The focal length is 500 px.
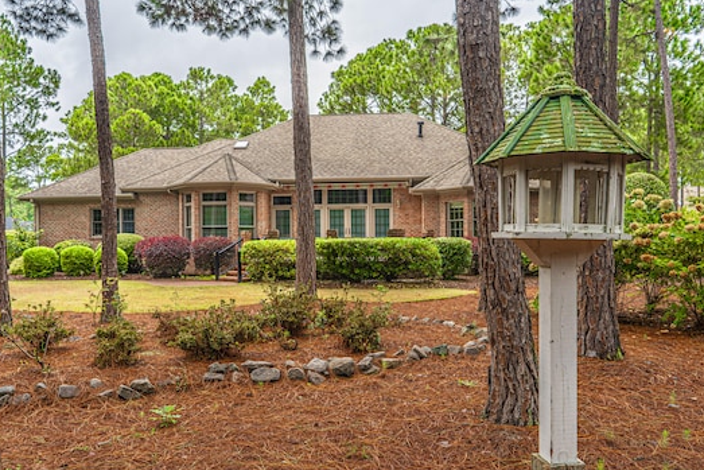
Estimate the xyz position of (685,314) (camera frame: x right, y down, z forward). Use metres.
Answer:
(4.33, 1.03, 6.57)

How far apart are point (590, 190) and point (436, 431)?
191cm

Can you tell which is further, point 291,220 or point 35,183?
point 35,183

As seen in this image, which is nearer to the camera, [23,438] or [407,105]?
[23,438]

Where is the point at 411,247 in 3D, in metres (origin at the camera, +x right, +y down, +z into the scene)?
(1.47, 0.31, 12.52)

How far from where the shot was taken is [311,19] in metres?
9.67

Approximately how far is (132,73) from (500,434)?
37373 millimetres

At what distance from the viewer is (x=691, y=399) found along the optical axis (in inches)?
157

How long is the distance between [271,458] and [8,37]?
93.2 feet

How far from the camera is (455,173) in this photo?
1674 centimetres

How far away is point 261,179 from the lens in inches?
679

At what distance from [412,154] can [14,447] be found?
17.1 m

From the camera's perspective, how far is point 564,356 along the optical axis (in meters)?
2.17

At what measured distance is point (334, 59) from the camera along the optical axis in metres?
9.82

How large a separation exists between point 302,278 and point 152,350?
3.91 metres

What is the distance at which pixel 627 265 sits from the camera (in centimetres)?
686

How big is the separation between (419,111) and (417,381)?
83.2 feet

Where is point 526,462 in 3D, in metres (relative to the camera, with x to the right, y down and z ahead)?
(1.01, 1.31, 2.88)

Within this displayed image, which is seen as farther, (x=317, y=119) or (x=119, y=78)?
(x=119, y=78)

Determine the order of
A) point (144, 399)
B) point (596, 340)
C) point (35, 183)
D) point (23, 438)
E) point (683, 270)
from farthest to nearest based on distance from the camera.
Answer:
1. point (35, 183)
2. point (683, 270)
3. point (596, 340)
4. point (144, 399)
5. point (23, 438)

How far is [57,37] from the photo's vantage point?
8.14m

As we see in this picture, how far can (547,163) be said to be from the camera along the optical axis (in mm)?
2234

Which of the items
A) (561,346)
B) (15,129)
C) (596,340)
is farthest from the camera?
(15,129)
